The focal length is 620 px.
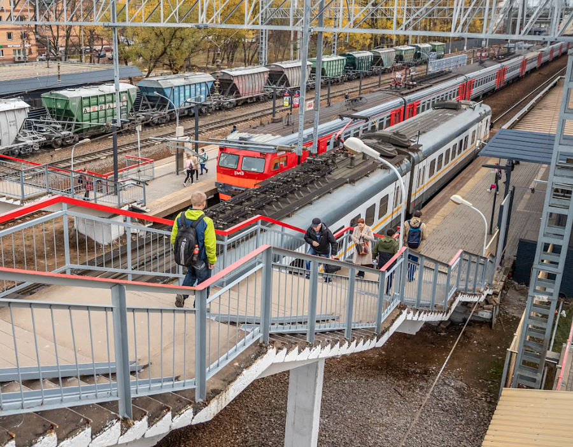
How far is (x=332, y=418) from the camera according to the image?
11.6m

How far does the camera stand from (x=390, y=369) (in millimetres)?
13383

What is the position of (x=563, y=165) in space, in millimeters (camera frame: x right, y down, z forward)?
(4847, -1024, 10781)

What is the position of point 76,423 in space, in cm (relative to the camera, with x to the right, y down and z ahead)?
(-154, 147, 453)

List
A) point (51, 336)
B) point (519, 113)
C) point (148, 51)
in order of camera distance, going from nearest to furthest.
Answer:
point (51, 336) → point (519, 113) → point (148, 51)

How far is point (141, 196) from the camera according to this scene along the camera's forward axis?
2156cm

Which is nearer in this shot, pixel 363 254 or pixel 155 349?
pixel 155 349

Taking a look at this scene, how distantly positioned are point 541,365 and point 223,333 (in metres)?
7.64

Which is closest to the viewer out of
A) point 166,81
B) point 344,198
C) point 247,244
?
point 247,244

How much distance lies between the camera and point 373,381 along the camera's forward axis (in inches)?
507

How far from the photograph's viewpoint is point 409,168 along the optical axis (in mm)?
19531

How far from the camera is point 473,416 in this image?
1196 centimetres

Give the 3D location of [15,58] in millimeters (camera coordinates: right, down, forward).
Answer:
(-26371, -16114, 60031)

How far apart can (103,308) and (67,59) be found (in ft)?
208

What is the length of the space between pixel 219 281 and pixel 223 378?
37.0 inches

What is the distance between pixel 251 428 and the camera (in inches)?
443

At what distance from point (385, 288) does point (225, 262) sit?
2627 mm

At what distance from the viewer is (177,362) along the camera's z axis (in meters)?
5.86

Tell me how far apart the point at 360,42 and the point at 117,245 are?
2528 inches

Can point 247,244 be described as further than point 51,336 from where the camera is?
Yes

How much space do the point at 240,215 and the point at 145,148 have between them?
65.8 feet

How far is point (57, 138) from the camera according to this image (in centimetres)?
2988
